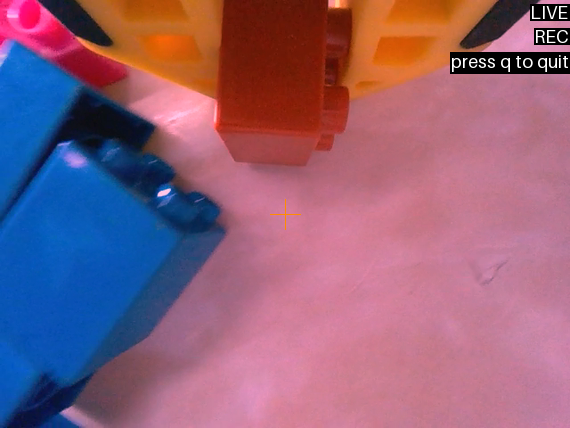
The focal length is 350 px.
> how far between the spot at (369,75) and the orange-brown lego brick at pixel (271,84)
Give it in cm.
2.5 centimeters
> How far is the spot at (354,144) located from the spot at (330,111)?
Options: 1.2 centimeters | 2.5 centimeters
2.5 centimeters
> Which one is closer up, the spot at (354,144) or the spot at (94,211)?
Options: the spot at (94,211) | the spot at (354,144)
the spot at (94,211)
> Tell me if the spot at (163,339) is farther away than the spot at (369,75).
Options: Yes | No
Yes
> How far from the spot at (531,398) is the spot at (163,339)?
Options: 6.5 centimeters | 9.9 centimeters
9.9 centimeters
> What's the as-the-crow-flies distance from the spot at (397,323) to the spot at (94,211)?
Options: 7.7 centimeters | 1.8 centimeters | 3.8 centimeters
7.7 centimeters
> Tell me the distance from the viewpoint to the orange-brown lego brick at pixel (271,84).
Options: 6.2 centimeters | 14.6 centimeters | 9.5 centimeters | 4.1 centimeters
6.2 centimeters
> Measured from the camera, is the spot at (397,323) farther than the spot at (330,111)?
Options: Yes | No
Yes
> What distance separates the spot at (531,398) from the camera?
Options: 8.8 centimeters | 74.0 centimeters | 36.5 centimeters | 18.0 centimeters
8.8 centimeters
